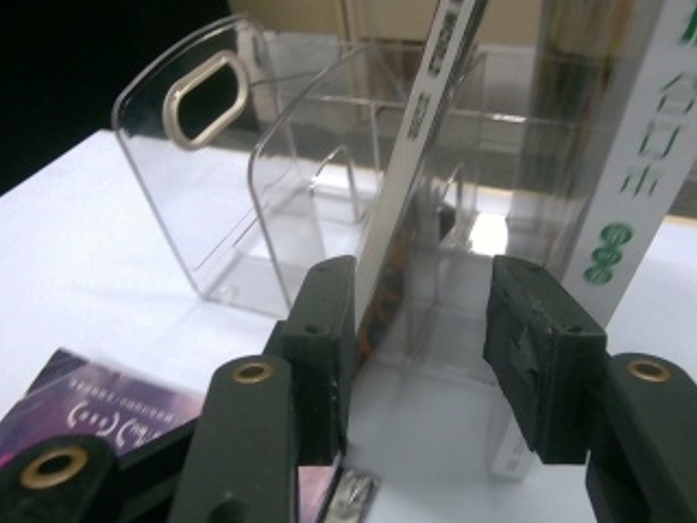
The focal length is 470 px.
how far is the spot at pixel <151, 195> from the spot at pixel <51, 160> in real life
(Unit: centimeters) 129.9
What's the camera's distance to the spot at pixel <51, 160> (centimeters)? 134.5
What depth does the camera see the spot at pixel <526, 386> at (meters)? 0.078
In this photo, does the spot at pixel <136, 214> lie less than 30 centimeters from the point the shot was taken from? no
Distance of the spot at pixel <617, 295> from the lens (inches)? 4.7
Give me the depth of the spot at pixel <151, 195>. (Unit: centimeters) 27.7
